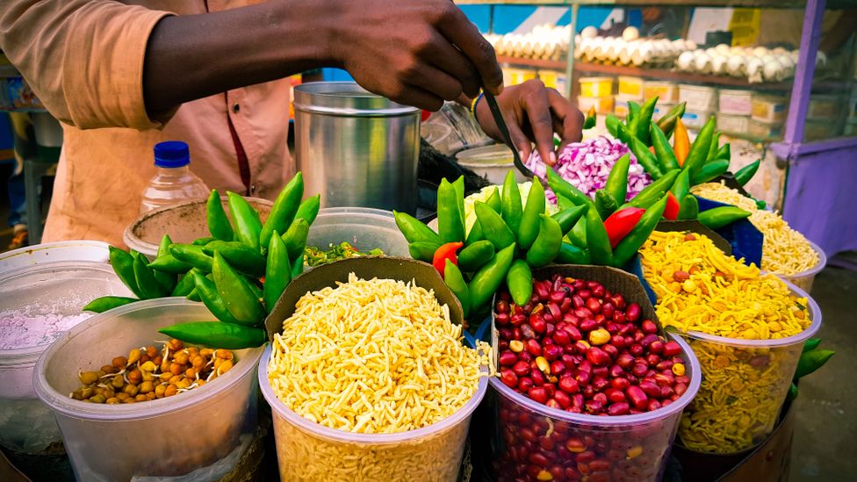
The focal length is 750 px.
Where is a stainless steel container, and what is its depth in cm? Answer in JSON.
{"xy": [356, 147], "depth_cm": 89.0}
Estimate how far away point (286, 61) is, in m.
0.70
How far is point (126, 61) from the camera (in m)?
0.67
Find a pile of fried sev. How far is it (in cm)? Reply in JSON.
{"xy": [726, 314], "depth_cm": 66.8}
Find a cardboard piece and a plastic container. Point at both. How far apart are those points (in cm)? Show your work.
Cardboard piece: at (363, 272), depth ≈ 64.5 cm
Plastic container: at (742, 387), depth ≈ 66.0 cm
Offset across the image ≈ 34.6 cm
Depth offset = 66.0 − 64.5 = 1.5 cm
Total distance = √(offset across the image² + depth offset²) = √(34.6² + 1.5²) = 34.6 cm
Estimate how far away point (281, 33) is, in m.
0.69
